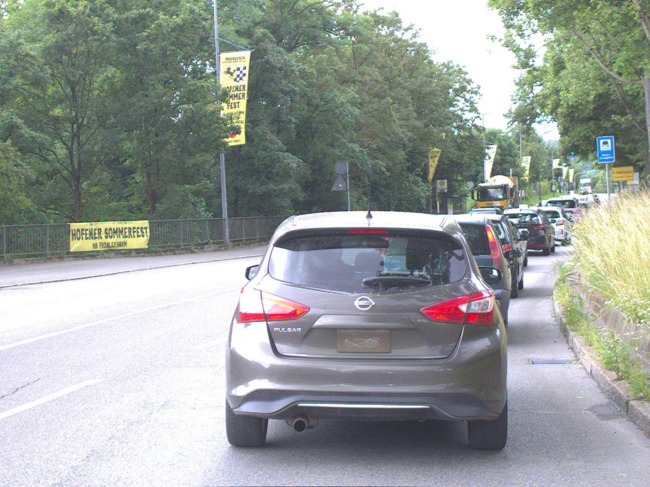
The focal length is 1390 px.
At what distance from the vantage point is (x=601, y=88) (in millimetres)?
50864

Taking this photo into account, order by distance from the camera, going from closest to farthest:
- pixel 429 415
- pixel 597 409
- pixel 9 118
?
pixel 429 415
pixel 597 409
pixel 9 118

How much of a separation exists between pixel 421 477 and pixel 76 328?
35.1ft

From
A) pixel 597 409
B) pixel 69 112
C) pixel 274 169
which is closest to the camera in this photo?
pixel 597 409

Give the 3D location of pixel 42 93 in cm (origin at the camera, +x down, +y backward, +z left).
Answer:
(-531, -4923, 1002)

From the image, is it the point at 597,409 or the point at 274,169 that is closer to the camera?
the point at 597,409

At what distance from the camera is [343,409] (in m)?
8.12

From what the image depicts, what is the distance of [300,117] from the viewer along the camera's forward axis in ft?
201

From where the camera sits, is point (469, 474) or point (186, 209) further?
point (186, 209)

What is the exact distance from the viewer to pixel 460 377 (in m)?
8.09

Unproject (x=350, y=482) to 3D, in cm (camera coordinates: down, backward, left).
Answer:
(136, -800, -15)

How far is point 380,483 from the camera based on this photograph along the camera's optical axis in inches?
313

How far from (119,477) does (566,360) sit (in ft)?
24.6

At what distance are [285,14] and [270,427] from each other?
63.2m

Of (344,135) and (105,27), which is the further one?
(344,135)

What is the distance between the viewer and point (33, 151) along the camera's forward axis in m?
49.2

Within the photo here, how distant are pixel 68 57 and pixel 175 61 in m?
4.05

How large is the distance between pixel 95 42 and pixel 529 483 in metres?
41.7

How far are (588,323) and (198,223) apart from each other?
3409 centimetres

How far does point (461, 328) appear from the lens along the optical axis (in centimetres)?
823

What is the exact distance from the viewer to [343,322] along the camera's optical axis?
8.19 meters

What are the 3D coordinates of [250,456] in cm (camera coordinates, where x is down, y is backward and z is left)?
(133, -871, 47)

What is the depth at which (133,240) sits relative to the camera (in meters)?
46.0
